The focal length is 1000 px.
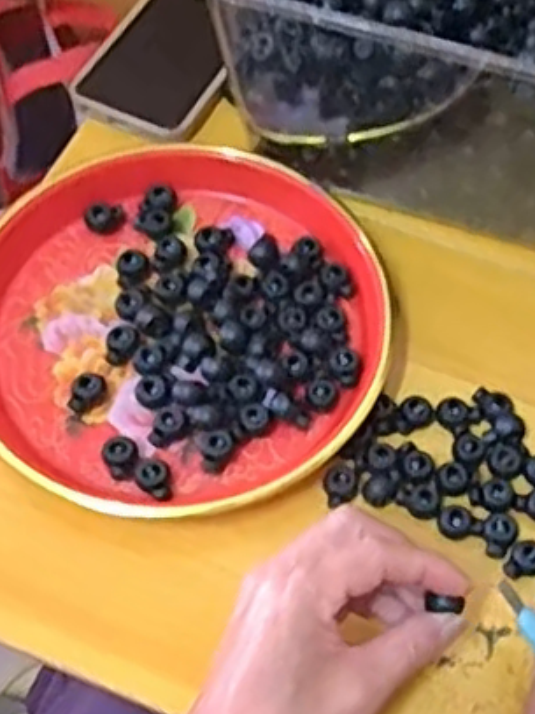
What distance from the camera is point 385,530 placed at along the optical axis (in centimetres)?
41.7

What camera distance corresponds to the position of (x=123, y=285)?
546mm

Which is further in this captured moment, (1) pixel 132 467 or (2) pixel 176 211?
(2) pixel 176 211

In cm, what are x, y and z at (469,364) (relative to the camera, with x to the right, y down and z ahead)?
(10.8, 0.4, 53.0)

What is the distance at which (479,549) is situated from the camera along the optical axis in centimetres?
47.6

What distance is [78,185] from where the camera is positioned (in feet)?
1.877

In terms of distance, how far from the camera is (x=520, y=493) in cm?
48.6

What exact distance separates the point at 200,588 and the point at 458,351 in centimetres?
18.5

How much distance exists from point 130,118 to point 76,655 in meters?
0.312

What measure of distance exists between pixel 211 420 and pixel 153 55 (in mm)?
249

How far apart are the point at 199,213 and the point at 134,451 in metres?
0.151

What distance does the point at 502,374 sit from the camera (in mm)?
528

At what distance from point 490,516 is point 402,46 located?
22.5 cm

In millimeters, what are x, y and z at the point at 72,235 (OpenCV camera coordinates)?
(-106, -65, 567)

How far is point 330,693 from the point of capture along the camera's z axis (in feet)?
1.265

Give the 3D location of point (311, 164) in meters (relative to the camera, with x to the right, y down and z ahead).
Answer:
(0.025, -0.107, 0.567)

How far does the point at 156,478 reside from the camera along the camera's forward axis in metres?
0.490

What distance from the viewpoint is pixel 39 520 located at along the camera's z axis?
19.46 inches

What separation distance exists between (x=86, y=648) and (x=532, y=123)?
1.064 feet
